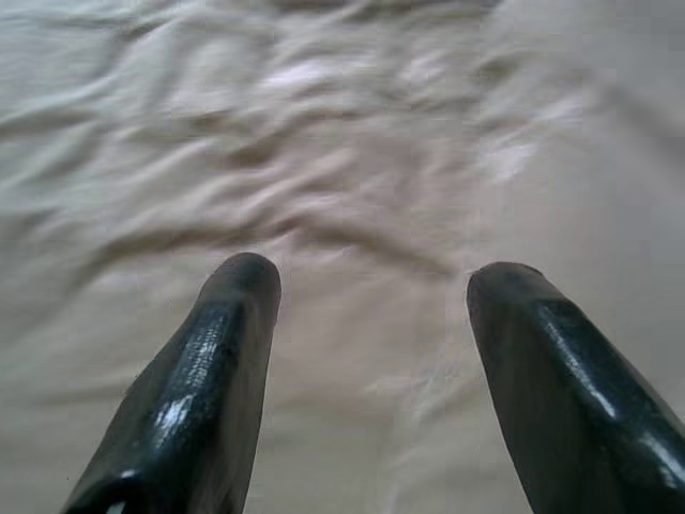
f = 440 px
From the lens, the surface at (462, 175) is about 42 cm away.
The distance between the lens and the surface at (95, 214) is 33 cm.
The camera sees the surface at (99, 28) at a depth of 44 cm.
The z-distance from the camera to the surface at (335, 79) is 45 cm.
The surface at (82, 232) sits 32 cm from the camera.
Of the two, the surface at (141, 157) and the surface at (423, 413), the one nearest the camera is the surface at (423, 413).
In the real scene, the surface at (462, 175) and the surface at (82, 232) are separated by 33 cm, point to point.
